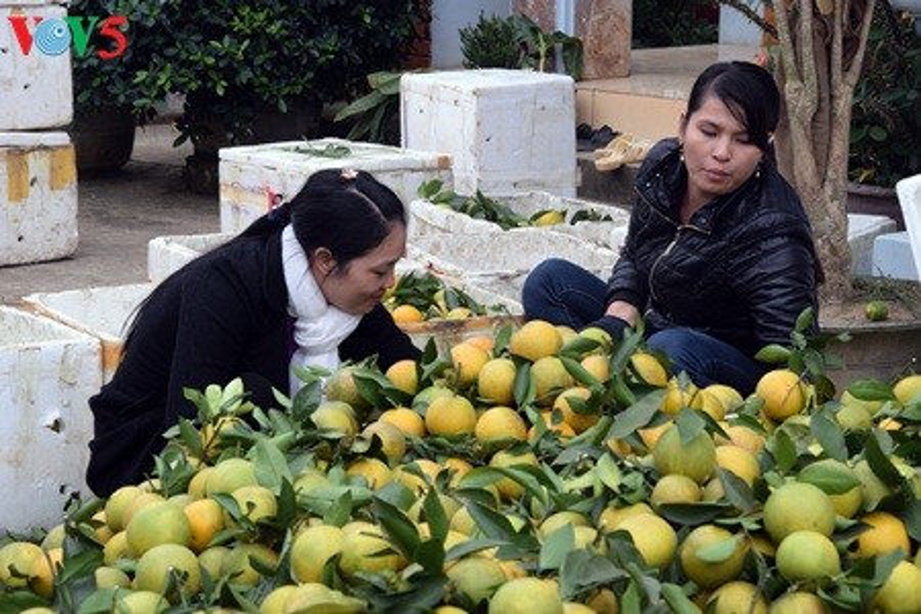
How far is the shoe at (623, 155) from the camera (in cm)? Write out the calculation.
Edges: (593, 158), (654, 142)
Physical size across the line of sight ≈ 27.2 cm
Size in the image = √((654 − 593)² + (158 − 142)²) = 63 px
Focal length ≈ 1880 px
Depth = focal length × physical size ÷ size in the image = 1880 × 27.2 ÷ 63 = 811.7 cm
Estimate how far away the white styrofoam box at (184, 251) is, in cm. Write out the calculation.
Edges: (152, 285), (232, 235)
Physical size across the line of sight ≈ 26.1 cm
Size in the image = √((232 − 152)² + (285 − 235)²) = 94 px
Depth = focal length × physical size ÷ size in the image = 1880 × 26.1 ÷ 94 = 522.0 cm
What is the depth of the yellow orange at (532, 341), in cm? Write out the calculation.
Edges: (510, 341), (562, 341)
Physical size across the line of sight ≈ 9.0 cm
Size in the image = 562 − 510 = 52 px
Depth = focal length × physical size ÷ size in the image = 1880 × 9.0 ÷ 52 = 325.4 cm
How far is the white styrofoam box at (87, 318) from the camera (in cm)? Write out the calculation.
Edges: (23, 298), (144, 298)
Physical size across the line of sight ≈ 31.8 cm
Size in the image = 144 − 23 = 121 px
Depth = focal length × physical size ÷ size in the image = 1880 × 31.8 ÷ 121 = 494.1 cm
